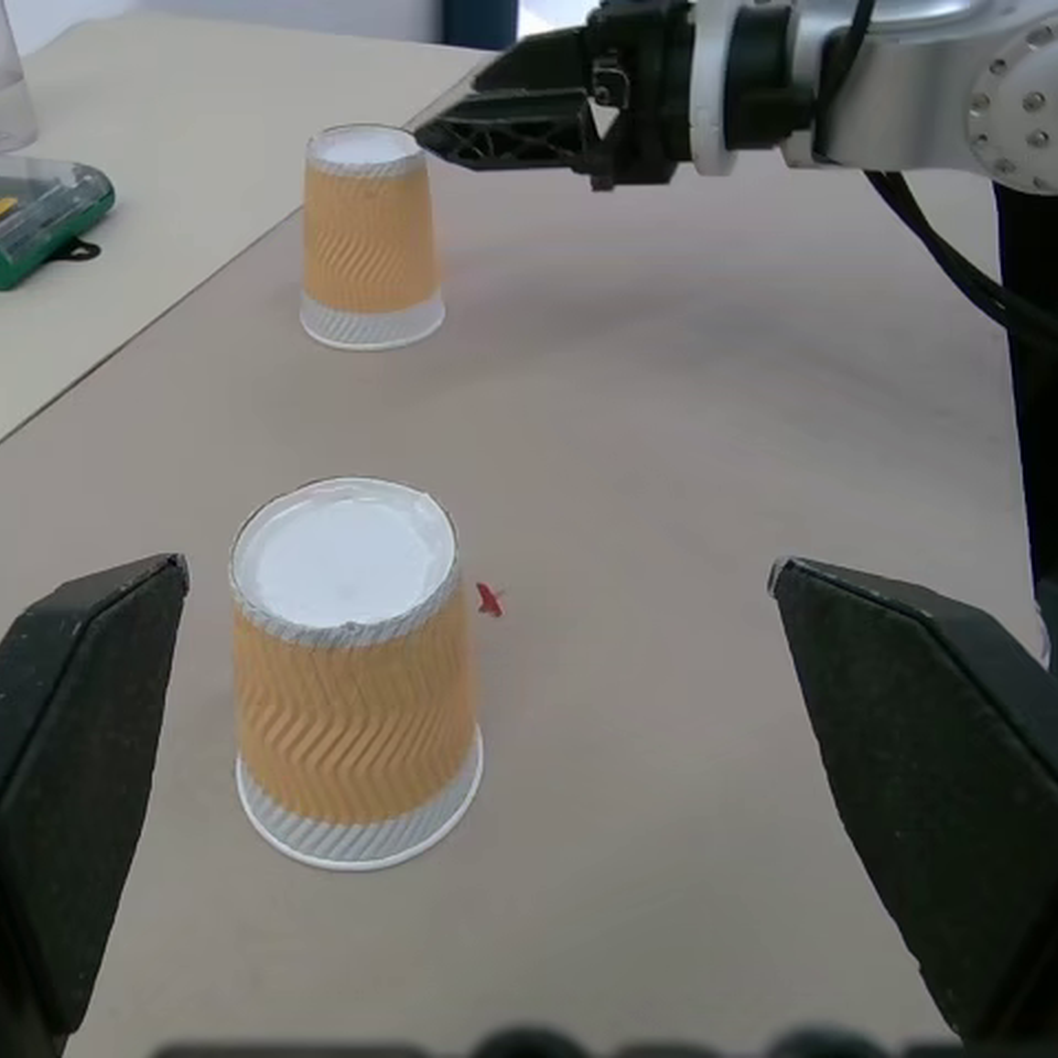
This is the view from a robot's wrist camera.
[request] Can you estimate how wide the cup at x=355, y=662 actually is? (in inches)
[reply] The cup at x=355, y=662: about 2.2in.
